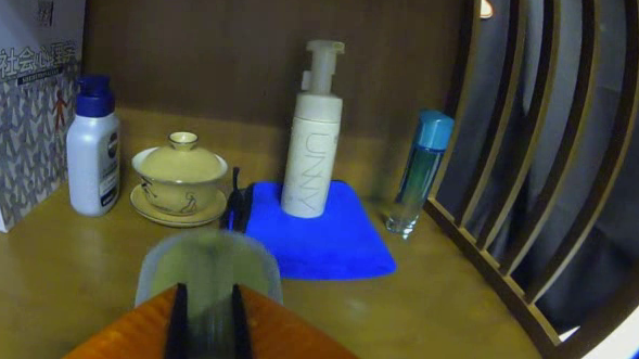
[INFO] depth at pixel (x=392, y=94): 390 mm.
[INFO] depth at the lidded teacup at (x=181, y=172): 260 mm.
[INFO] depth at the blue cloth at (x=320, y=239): 292 mm.
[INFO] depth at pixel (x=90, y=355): 76 mm.
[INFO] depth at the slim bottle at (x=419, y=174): 340 mm.
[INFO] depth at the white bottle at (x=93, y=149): 231 mm.
